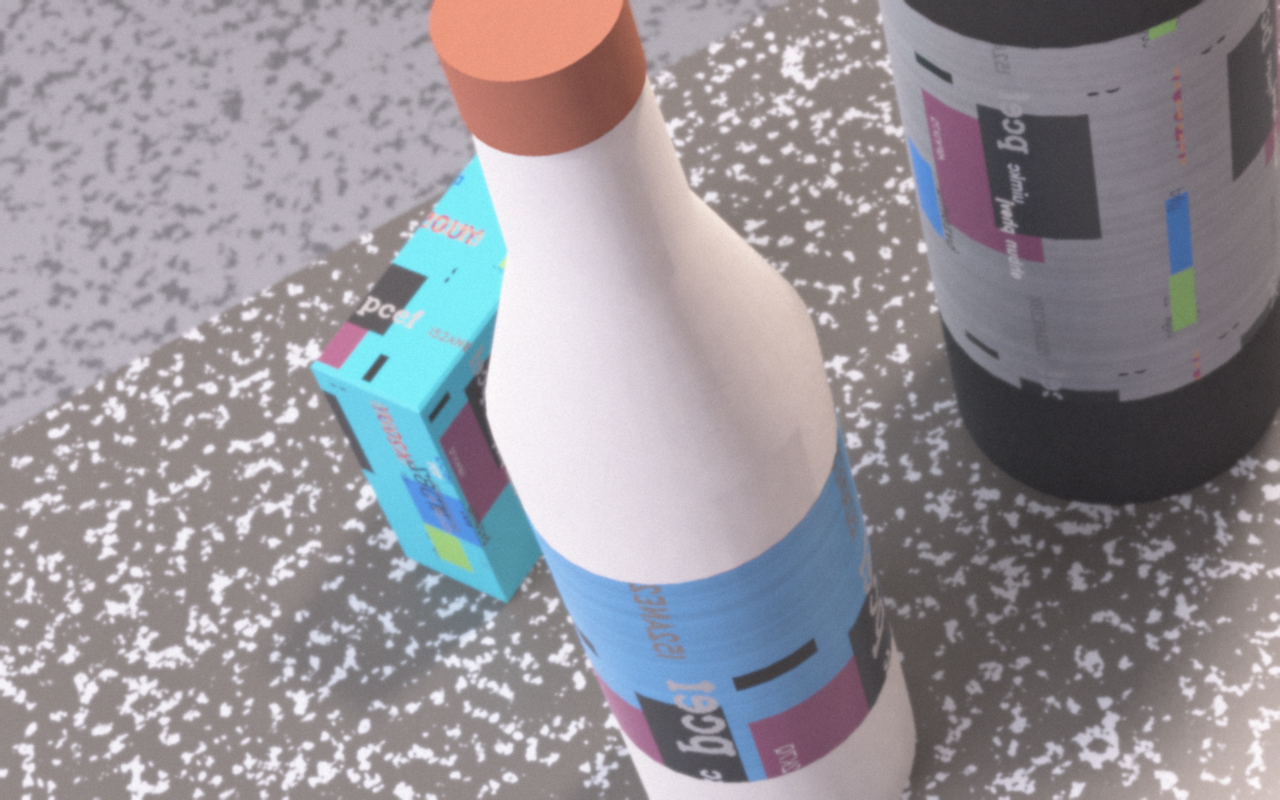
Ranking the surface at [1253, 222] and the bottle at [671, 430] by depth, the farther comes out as the surface at [1253, 222].
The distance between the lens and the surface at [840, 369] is 0.646 meters.
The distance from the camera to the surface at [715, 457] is 0.460 meters.
